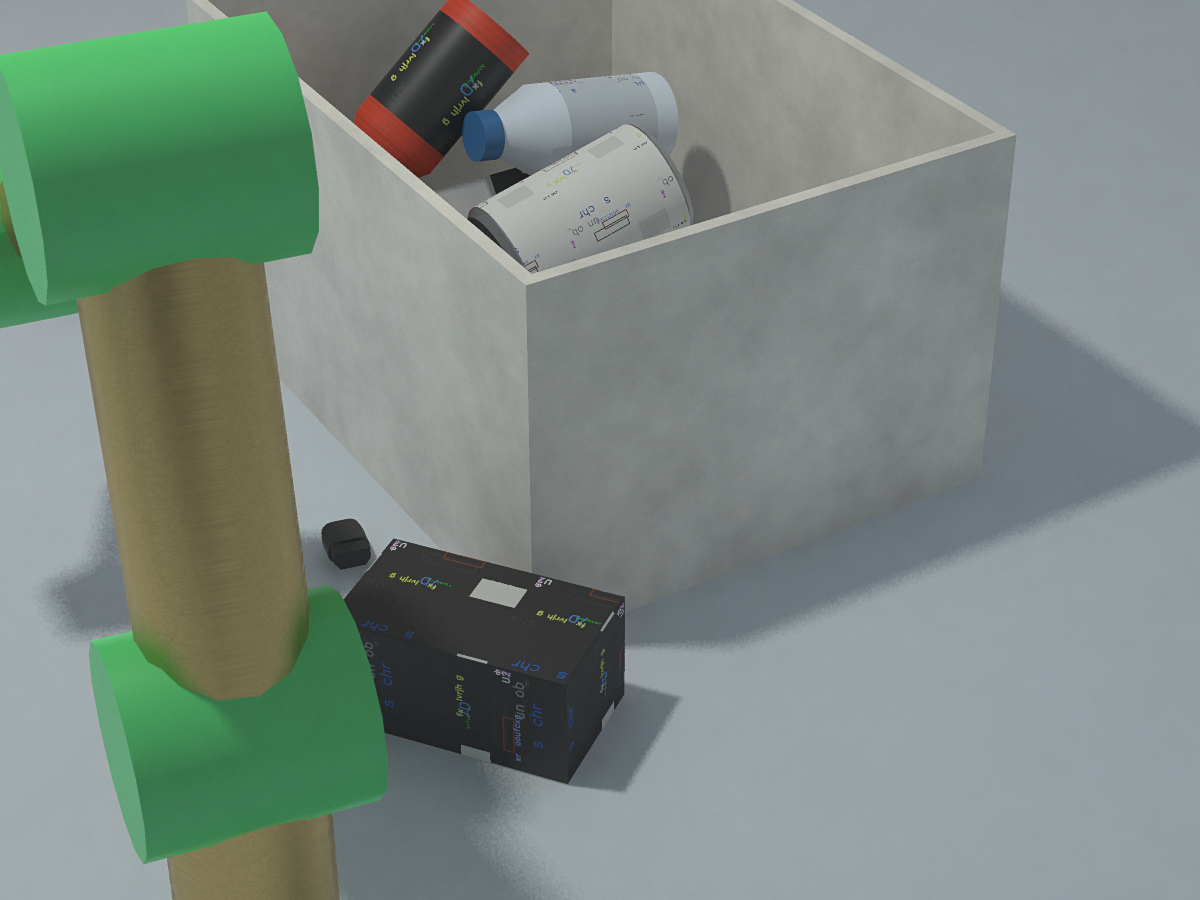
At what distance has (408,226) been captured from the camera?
1256 mm

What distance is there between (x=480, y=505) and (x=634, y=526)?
3.24 inches

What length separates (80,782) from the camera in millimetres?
1193

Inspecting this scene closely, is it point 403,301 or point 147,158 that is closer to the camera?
point 147,158

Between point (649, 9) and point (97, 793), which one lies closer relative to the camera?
point (97, 793)

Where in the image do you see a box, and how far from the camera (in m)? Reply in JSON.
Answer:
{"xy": [490, 657], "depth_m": 1.171}

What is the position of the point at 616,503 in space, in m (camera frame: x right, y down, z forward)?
(0.009, 0.028, 1.260)

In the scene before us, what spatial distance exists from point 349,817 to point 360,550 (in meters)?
0.199

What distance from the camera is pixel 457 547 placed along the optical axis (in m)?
1.329

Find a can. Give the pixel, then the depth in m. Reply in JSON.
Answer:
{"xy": [588, 202], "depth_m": 1.335}

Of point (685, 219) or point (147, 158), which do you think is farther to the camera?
point (685, 219)

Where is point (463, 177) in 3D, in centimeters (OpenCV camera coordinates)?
(-9.0, -18.0, 160.3)

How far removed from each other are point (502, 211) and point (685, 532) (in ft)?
0.668

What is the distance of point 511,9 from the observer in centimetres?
155.8

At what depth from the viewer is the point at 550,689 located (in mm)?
1161

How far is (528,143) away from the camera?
57.03 inches

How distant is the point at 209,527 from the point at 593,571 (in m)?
0.440

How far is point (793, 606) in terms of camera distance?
1308 millimetres

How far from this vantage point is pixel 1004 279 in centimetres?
159.7
